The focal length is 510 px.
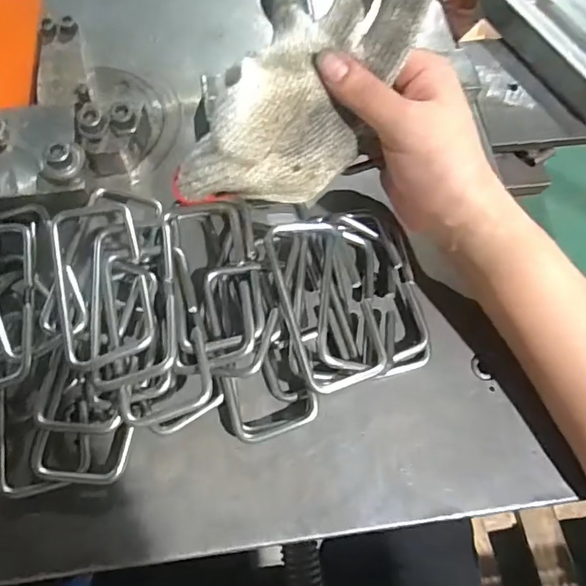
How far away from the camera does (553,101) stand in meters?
0.411

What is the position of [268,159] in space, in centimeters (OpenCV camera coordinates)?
(-1.5, -7.7, 29.5)

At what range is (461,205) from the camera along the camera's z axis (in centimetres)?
27.6

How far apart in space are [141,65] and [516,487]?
15.54 inches

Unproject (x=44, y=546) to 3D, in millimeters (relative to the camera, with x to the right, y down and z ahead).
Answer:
(-136, 138, 268)

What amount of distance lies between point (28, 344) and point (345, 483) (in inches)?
7.62

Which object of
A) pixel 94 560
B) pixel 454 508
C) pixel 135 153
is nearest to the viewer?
pixel 94 560

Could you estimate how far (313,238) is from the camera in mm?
336

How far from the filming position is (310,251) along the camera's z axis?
33.2cm

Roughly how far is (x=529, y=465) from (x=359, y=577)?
0.261 metres

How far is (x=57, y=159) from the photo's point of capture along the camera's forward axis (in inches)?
11.99

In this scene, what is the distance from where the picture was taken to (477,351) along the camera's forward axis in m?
0.335

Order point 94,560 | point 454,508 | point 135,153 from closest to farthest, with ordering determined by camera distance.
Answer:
point 94,560
point 454,508
point 135,153

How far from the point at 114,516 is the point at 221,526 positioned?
0.060 m

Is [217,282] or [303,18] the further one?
[217,282]

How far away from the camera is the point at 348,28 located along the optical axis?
0.272m

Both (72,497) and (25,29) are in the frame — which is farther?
(25,29)

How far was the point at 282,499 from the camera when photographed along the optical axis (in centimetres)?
29.1

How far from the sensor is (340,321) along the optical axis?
1.051ft

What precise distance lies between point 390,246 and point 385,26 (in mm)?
132

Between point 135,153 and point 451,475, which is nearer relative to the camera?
point 451,475

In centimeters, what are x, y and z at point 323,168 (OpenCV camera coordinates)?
(1.6, -7.2, 29.6)

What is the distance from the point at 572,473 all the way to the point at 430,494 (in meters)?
0.083
